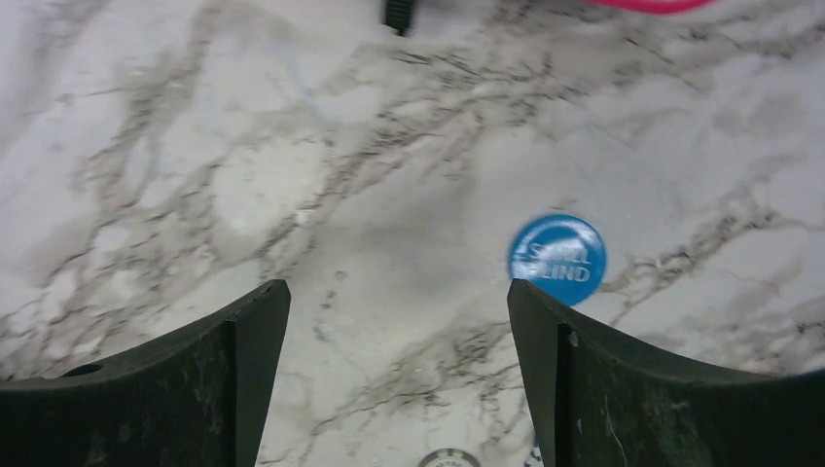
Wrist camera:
What distance along the pointing axis separates the jaws from the blue button? No need to be exact. Say it as you would aloud. Answer: six centimetres
Left of the end effector or right of it, where's the blue button? Answer: right
